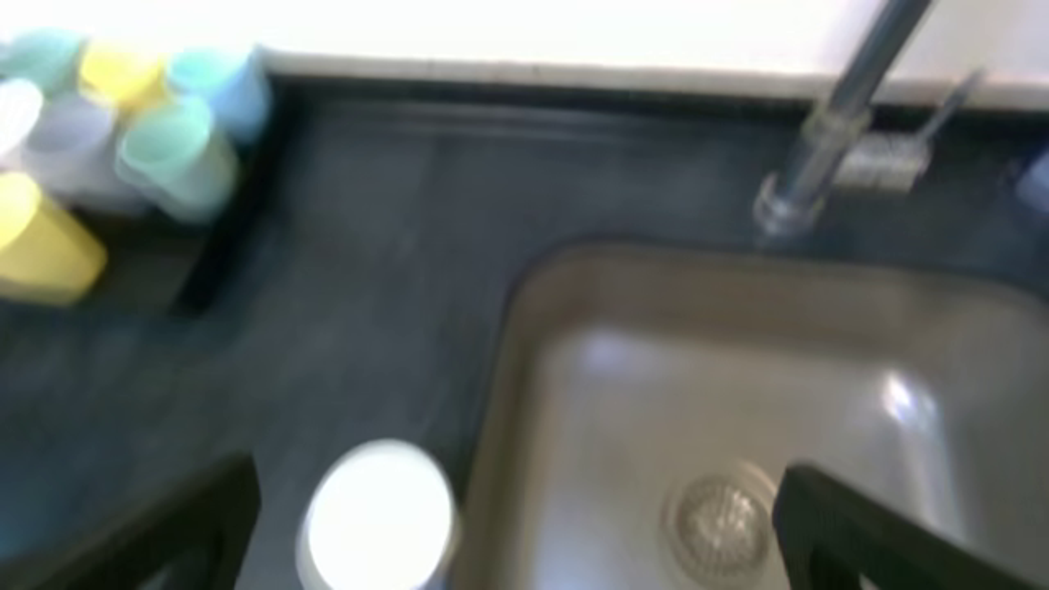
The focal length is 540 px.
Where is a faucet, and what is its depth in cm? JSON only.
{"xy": [795, 189], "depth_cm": 41.3}
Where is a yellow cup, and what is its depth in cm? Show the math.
Pixel: (122, 72)
Endpoints: (80, 65), (166, 92)
Size in pixels = sqrt((166 - 80)^2 + (92 - 65)^2) = 90 px
Actual size: about 7.3 cm
Depth = focal length * actual size / size in pixels = 540 * 7.3 / 90 = 43.8 cm
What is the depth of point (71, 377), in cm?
42.1
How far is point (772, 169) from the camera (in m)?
0.457
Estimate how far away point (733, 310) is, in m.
0.455
